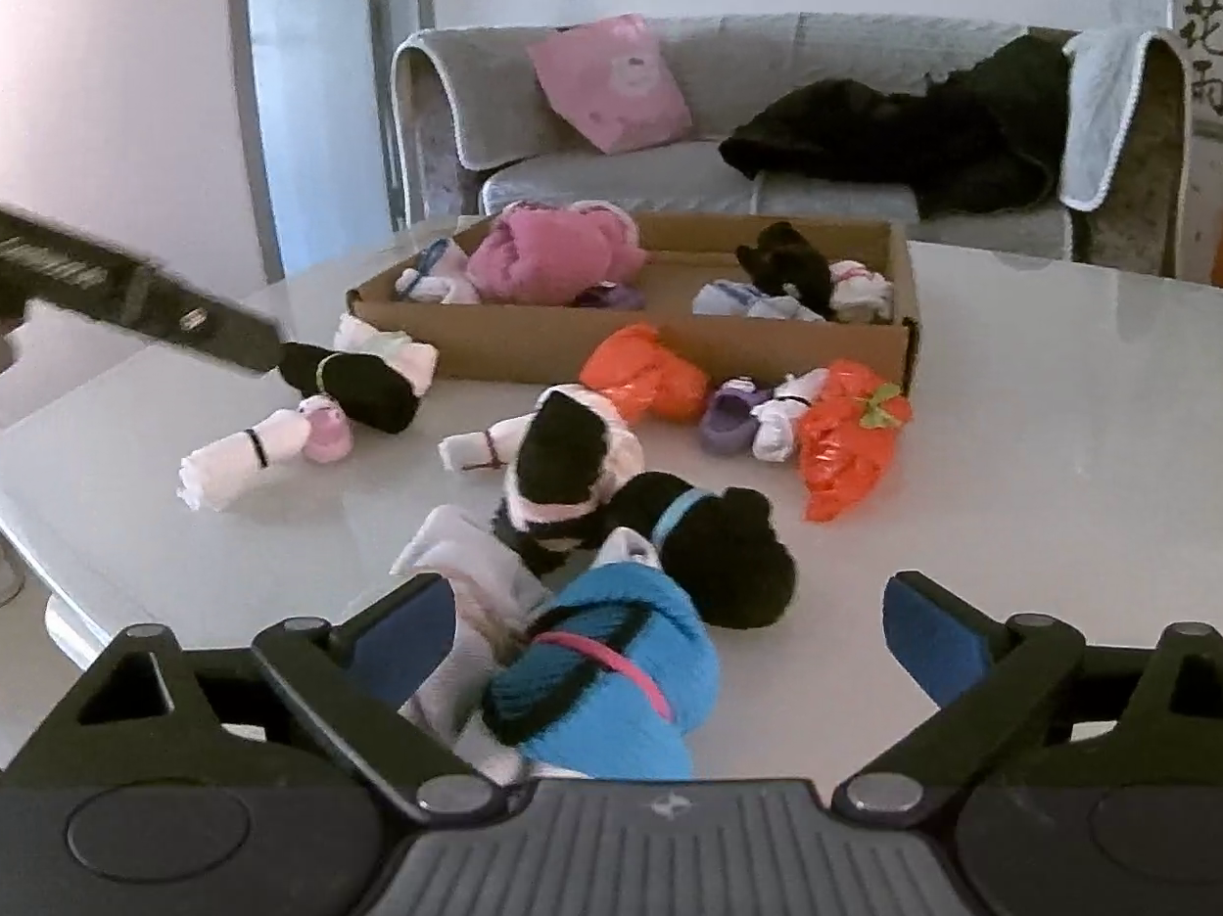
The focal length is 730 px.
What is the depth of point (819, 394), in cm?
32.8
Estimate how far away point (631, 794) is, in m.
0.057
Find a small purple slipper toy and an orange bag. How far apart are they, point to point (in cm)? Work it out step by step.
Small purple slipper toy: at (726, 432), depth: about 32.3 cm
Orange bag: at (851, 428), depth: about 28.3 cm
Offset in the image plane: about 4.7 cm
Depth offset = 32.3 - 28.3 = 4.0 cm
Distance = sqrt(offset in the image plane^2 + depth offset^2) = sqrt(4.7^2 + 4.0^2) = 6.2 cm
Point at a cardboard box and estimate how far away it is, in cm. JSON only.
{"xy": [487, 343], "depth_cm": 38.7}
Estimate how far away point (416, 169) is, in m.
1.560
